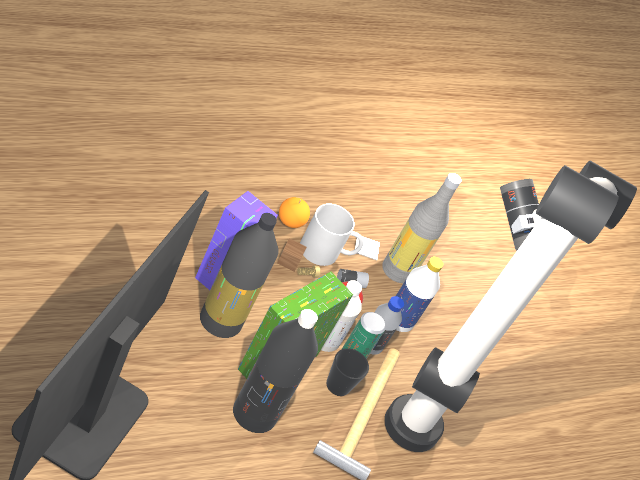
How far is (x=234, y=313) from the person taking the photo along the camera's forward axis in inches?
90.91

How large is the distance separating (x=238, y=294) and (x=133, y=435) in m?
0.33

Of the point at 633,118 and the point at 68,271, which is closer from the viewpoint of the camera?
the point at 68,271

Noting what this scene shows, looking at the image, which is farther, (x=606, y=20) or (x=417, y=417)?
(x=606, y=20)

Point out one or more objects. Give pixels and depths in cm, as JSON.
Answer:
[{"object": "battery", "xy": [353, 275], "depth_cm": 255.0}, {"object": "tile", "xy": [369, 248], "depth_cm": 266.1}]

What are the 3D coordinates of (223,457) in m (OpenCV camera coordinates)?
(-0.175, 0.395, 2.190)

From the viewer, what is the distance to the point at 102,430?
6.987 feet

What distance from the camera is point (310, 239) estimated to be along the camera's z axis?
2.55 metres

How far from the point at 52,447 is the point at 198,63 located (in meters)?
1.13

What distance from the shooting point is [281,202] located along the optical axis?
104.91 inches

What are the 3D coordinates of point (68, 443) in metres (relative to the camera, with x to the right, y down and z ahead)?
(-0.436, 0.353, 2.090)

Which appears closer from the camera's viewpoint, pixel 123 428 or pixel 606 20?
pixel 123 428

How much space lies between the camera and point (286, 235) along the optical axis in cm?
260.5

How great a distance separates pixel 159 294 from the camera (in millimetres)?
2165

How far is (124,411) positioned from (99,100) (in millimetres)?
811

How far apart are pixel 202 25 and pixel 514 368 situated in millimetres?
1137

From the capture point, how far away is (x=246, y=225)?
2.28m

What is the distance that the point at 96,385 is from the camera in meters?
2.02
